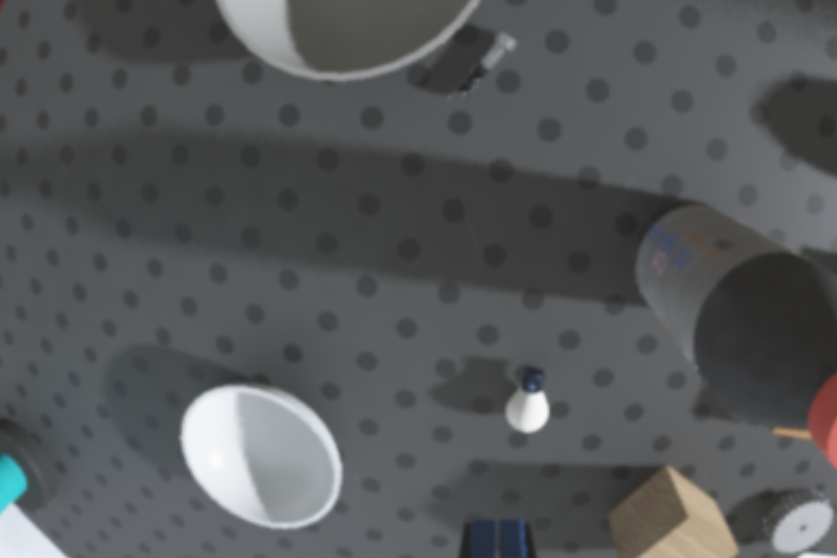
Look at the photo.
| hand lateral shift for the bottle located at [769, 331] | right 3 in |
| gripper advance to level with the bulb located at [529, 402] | 7 in |
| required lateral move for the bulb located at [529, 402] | right |
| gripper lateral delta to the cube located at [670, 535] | right 4 in |
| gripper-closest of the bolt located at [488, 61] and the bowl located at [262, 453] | the bolt |
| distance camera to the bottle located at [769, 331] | 7 in |
